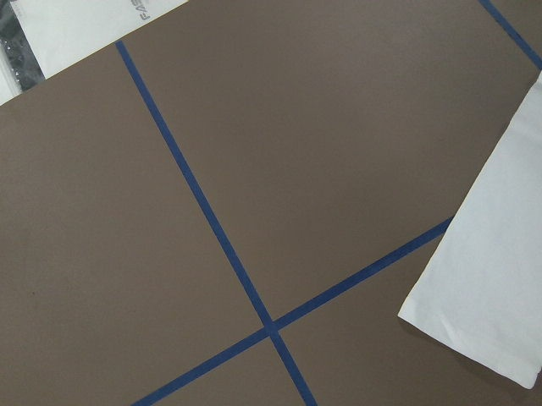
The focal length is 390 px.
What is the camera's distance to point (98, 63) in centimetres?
48.6

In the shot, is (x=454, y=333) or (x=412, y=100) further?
(x=412, y=100)

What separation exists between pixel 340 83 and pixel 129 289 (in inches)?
12.74

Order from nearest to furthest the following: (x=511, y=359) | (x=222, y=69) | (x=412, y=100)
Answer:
(x=511, y=359) < (x=412, y=100) < (x=222, y=69)

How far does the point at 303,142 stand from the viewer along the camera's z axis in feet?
1.431

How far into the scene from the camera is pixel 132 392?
15.33 inches

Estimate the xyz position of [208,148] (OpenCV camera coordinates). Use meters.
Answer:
(-0.071, -0.064, 0.445)

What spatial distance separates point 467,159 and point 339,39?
0.200m

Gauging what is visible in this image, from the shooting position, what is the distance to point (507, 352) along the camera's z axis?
366 mm

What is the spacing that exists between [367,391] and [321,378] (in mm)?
45

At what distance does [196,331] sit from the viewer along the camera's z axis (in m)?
0.398

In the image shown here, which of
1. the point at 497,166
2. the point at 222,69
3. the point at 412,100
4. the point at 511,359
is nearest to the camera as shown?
the point at 511,359

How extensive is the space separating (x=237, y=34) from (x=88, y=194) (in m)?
0.259

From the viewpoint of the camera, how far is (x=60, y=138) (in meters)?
0.466

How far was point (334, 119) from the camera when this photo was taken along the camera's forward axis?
43.9 cm

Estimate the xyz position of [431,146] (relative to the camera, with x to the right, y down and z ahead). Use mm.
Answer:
(171, -63, 422)

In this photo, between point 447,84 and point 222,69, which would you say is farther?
point 222,69

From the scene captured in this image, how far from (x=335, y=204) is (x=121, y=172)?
24.3cm

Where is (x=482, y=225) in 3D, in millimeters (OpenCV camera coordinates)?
(212, 20, 396)

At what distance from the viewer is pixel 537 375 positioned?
0.359 meters

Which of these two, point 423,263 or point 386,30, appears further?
point 386,30

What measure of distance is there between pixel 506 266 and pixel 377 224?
0.129 m

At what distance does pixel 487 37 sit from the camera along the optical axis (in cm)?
44.6
